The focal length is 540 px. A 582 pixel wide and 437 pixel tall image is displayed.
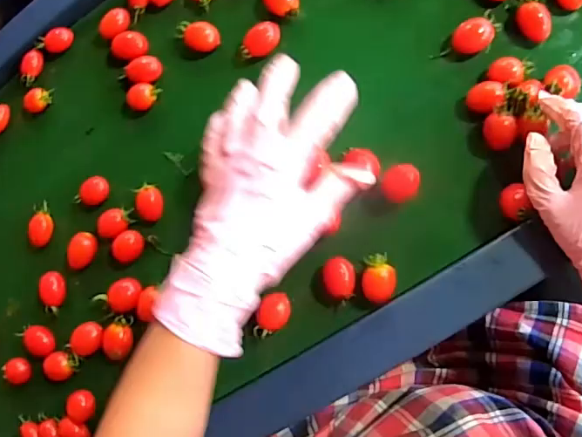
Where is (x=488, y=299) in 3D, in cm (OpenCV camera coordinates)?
(14.5, 5.9, 37.1)

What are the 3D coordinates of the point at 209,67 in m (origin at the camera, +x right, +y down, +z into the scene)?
(-0.076, -0.137, 0.474)

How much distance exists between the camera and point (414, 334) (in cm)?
38.3

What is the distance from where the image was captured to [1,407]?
491mm

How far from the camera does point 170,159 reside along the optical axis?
47.0 cm

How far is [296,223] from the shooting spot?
0.361 meters

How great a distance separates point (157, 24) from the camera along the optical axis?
0.492m

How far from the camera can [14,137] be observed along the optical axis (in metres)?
0.509

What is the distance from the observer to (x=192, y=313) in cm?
33.6

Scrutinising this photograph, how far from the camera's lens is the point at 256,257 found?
35.0 centimetres

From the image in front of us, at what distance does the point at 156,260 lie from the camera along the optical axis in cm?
46.2
